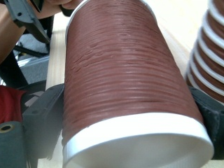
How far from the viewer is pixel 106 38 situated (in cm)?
7.2

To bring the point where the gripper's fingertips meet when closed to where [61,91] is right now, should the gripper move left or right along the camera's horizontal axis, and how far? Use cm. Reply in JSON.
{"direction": "left", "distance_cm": 3.1}

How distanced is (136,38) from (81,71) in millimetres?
30

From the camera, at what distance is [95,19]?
0.275 ft

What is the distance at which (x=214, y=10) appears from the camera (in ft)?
0.351

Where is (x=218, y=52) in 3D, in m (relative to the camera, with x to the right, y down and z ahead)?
(0.078, -0.024, 0.114)

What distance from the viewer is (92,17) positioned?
0.281ft

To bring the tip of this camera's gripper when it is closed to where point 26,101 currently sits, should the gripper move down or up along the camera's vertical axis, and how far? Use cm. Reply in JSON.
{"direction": "down", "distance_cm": 3.1}

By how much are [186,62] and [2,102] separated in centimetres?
32.6

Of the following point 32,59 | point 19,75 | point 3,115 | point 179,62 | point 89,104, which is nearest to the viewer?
point 89,104

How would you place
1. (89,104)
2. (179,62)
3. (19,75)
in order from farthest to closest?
(19,75), (179,62), (89,104)

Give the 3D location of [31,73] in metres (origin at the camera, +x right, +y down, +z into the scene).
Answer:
(-0.599, -0.075, 1.104)

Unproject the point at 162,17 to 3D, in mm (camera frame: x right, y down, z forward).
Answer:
(94, -125, 290)

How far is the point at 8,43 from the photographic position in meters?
0.259

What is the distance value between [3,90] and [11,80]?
0.119 m

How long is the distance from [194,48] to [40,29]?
13.6 centimetres

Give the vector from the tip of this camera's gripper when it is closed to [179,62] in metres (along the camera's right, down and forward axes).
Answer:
(0.089, -0.036, 0.103)

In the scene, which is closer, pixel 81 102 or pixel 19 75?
pixel 81 102

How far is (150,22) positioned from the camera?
90mm

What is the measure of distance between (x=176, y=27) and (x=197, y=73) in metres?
0.151

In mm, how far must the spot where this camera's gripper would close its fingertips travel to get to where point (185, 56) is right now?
154

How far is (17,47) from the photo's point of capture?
3.592ft

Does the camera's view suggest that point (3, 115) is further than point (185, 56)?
Yes

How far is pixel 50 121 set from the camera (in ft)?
0.208

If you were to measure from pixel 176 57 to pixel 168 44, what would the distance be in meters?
0.032

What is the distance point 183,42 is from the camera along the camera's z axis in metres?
0.240

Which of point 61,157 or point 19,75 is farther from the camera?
point 19,75
